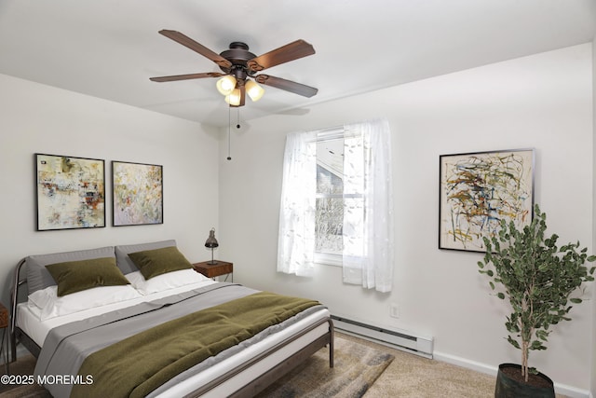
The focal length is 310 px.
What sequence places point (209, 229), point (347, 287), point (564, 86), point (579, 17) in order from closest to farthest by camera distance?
point (579, 17)
point (564, 86)
point (347, 287)
point (209, 229)

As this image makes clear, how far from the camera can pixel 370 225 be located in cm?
317

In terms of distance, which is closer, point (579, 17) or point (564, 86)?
point (579, 17)

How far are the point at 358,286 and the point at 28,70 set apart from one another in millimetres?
3776

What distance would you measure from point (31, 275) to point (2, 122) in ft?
4.71

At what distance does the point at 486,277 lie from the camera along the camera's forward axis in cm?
261

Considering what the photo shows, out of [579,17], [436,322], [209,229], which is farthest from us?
[209,229]

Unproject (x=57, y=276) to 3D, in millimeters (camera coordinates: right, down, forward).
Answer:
(-2180, 700, 2768)

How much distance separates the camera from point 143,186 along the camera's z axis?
3863 mm

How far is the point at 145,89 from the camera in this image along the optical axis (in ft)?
10.5

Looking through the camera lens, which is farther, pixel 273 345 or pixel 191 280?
pixel 191 280

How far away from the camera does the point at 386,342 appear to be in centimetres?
306

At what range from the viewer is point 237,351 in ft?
6.47

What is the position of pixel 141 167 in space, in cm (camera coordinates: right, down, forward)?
(-197, -40, 383)

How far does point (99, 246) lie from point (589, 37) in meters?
4.84

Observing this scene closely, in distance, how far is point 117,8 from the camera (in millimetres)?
1862

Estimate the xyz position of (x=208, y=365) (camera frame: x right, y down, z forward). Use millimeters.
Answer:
(-528, 980, 1797)

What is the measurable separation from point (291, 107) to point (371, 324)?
8.78 feet

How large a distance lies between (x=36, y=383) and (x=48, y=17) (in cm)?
262

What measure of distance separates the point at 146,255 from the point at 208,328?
5.49 ft

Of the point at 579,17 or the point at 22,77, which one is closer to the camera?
the point at 579,17

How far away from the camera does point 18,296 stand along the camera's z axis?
9.53 feet

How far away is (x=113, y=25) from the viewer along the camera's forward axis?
2.04 meters
